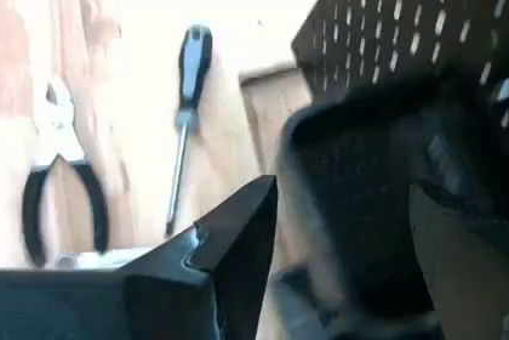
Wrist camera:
**Question:** If the arm carries something sideways from the silver shaft located at (183, 126) to the pliers located at (55, 109), which direction does it move across the picture, right or left?
**Answer:** left

**Question:** If the photo were rotated a quarter turn clockwise, would the pliers located at (55, 109) end up nearer the bottom or top?
**Answer:** top

